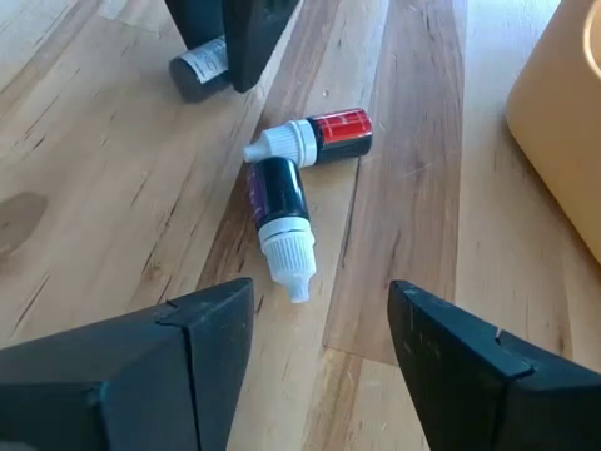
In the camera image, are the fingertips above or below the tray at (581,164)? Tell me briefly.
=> The fingertips appear below the tray at (581,164) in the camera image.
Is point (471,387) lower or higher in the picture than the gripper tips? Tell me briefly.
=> Point (471,387) is lower in the picture.
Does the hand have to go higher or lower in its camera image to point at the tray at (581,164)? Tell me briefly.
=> Up.
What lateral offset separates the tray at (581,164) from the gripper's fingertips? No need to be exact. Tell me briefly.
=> Something like 10 cm to the right.
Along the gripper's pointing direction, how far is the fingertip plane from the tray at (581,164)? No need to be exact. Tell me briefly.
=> Around 5 cm to go.
